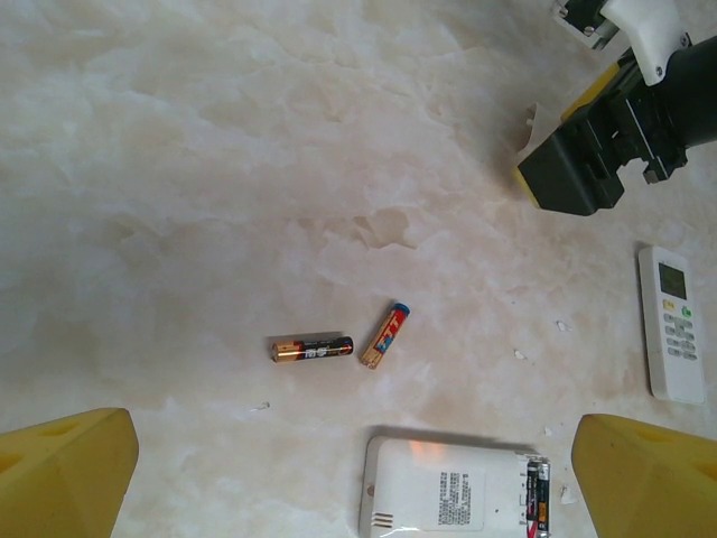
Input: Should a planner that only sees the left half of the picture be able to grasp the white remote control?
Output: No.
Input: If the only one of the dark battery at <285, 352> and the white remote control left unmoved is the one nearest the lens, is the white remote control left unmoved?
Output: No.
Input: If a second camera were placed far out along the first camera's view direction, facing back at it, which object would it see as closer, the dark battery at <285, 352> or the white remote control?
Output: The white remote control.
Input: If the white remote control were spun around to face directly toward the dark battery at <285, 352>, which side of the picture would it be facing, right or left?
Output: Left.
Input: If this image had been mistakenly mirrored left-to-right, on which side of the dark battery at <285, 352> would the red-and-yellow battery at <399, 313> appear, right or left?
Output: Left.
